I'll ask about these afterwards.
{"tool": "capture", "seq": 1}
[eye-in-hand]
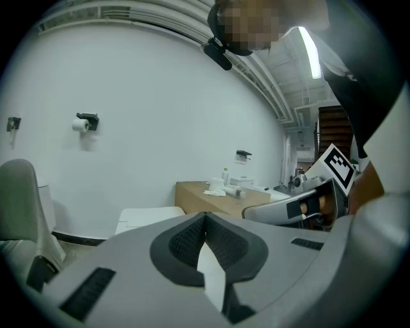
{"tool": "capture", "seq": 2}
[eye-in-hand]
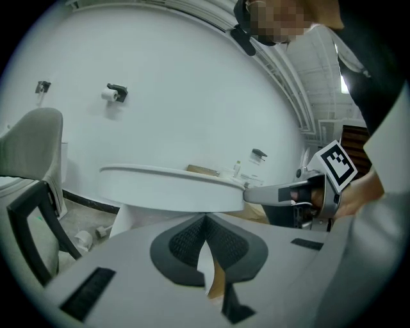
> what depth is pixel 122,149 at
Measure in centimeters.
64.8 cm
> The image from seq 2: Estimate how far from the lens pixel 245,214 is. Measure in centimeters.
28.3 cm
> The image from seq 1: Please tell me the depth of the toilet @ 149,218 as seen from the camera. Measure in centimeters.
47.4 cm
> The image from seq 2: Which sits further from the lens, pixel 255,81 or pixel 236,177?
Pixel 255,81
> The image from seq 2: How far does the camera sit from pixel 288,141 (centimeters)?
183.4 cm
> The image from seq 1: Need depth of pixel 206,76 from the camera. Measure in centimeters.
98.9 cm
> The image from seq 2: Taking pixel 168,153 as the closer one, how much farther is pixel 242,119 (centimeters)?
27.7 cm
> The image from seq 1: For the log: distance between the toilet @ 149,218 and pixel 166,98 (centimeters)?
96.6 cm
